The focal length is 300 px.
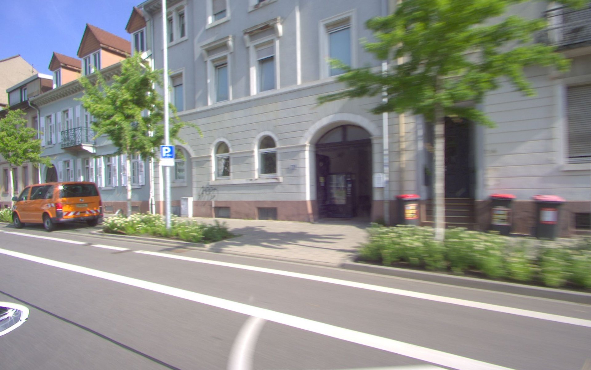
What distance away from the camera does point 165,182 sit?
16639 mm

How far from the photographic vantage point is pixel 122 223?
1043 cm

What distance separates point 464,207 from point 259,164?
807 cm

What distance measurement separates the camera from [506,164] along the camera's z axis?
28.2 feet

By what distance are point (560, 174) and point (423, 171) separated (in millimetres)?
3409

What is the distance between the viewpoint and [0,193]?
95.7 ft

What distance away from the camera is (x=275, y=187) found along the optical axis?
12666mm

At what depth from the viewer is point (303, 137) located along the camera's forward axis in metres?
12.0

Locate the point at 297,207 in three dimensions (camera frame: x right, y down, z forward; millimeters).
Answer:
(68, 662, 12074)

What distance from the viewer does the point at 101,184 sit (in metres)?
19.7

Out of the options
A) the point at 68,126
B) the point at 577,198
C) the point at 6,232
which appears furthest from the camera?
the point at 68,126

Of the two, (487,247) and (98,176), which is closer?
(487,247)

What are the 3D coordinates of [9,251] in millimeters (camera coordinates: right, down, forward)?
(-8026, 1635, 8453)

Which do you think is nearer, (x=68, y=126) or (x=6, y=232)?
(x=6, y=232)

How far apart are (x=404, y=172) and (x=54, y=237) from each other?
13.0m

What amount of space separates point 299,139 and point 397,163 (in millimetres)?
3942

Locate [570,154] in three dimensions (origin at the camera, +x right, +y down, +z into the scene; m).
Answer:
(7.29, -0.91, 8.03)

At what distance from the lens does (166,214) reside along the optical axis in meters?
16.6

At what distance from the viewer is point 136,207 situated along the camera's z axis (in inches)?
702

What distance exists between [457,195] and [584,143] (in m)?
3.47

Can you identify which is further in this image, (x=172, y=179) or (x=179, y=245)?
(x=172, y=179)

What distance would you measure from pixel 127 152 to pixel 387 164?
9.59 m

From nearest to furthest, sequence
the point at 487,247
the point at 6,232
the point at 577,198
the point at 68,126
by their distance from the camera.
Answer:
the point at 487,247, the point at 577,198, the point at 6,232, the point at 68,126
